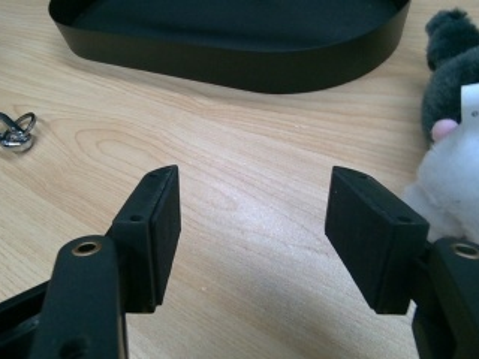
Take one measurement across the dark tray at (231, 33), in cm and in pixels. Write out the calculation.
Physical size ≈ 24.3 cm
Edge pixels: (69, 46), (395, 46)
Size in pixels = 395 − 69 = 326 px
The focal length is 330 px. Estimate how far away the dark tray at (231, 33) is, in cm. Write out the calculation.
Distance from the camera = focal length × physical size / size in pixels = 330 × 24.3 / 326 = 24.6 cm
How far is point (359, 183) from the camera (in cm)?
8.9
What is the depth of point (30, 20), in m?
0.339
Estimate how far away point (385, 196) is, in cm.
8.1
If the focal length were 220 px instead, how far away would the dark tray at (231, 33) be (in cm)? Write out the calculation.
Distance from the camera = focal length × physical size / size in pixels = 220 × 24.3 / 326 = 16.4 cm
